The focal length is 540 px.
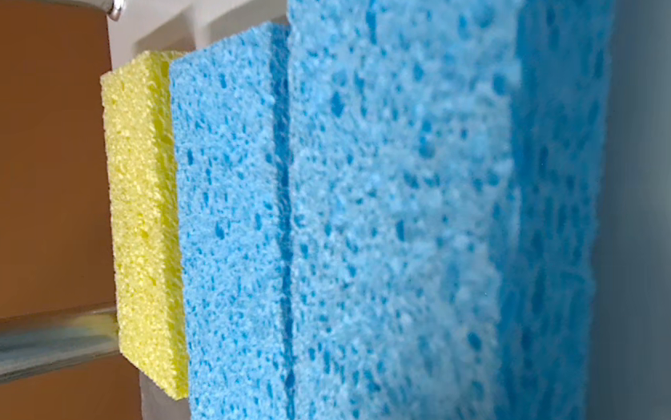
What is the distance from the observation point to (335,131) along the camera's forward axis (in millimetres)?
101

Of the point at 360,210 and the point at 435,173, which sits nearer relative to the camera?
the point at 435,173

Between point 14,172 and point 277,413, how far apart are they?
55.3 centimetres

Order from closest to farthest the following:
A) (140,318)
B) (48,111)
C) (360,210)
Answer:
(360,210) → (140,318) → (48,111)

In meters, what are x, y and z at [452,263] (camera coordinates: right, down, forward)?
(0.016, 0.007, 0.070)

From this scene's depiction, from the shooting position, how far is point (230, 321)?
168mm

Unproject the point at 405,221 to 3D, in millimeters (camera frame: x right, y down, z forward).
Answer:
(11, 2, 81)

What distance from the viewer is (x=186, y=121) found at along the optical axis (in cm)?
18.7

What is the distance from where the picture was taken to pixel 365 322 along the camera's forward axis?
9.4cm

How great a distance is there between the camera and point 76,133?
0.628 m

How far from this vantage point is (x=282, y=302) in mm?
137

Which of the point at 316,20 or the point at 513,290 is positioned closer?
the point at 513,290

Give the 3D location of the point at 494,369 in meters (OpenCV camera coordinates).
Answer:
(0.020, 0.018, 0.063)

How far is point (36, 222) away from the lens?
2.019 ft

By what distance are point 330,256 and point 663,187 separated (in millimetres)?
61

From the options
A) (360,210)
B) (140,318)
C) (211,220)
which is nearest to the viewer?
(360,210)

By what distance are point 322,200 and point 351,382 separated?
0.033 metres

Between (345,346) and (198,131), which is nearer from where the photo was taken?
(345,346)

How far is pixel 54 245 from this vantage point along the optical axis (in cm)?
62.4

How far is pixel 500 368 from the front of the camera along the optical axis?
62mm

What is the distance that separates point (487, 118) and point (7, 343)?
0.263 metres
